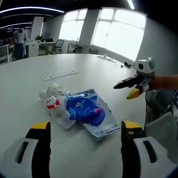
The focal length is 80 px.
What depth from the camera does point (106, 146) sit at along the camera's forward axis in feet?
0.649

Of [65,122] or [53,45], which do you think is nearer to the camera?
[65,122]

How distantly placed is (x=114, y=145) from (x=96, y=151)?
69mm

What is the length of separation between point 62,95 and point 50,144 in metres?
0.180

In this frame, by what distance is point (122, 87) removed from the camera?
30.1cm

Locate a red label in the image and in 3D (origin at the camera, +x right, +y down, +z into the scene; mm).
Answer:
(53, 105), at (-109, 51, 222)

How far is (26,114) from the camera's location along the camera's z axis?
20.3 cm

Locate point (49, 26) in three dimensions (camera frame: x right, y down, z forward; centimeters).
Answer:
(-278.6, -454.8, 376.0)

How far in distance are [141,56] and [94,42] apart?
1757 mm

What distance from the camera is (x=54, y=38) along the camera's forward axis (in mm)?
2886

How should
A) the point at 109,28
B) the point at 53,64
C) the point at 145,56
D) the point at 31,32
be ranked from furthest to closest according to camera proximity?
1. the point at 31,32
2. the point at 109,28
3. the point at 145,56
4. the point at 53,64

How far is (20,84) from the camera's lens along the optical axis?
307 millimetres

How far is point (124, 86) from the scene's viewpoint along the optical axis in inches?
11.75

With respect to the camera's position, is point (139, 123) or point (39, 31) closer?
point (139, 123)

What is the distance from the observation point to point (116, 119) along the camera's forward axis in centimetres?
30.7

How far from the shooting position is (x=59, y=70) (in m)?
0.539

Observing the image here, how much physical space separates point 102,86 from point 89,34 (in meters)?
2.868

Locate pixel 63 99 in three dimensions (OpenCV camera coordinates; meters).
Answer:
(-0.071, 0.030, 0.211)

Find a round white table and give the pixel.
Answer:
[13,92]
